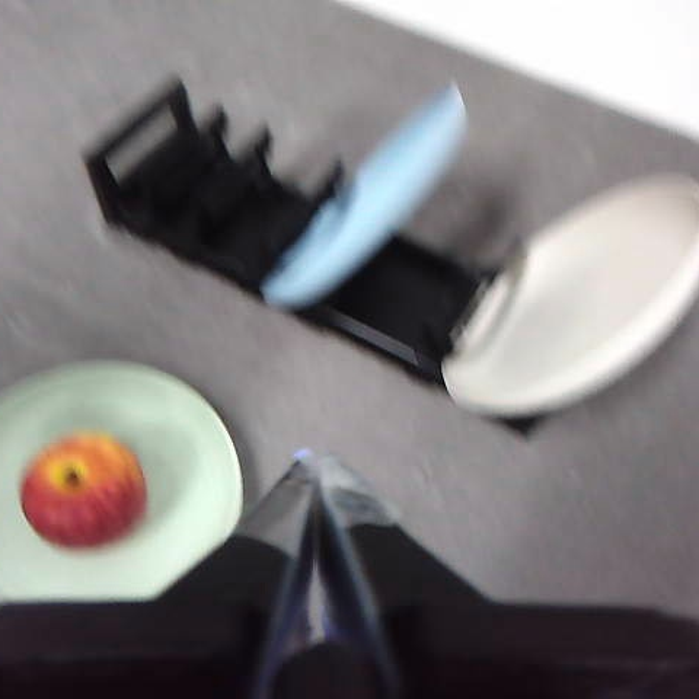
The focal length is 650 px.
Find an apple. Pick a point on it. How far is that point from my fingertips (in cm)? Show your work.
Where the fingertips would meet: pixel (316, 474), depth ≈ 13.4 cm
Apple: pixel (83, 491), depth ≈ 38.2 cm
Ahead = object depth - fingertip depth = 38.2 - 13.4 = 24.8 cm
Right of the fingertips ≈ -13.5 cm
Down from the fingertips ≈ 5.8 cm
Straight-line distance = √(ahead² + right² + down²) = √(24.8² + (-13.5)² + 5.8²) = 28.8 cm
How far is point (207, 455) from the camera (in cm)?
45.4
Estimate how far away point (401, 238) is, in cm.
54.7
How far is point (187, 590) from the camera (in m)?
0.080
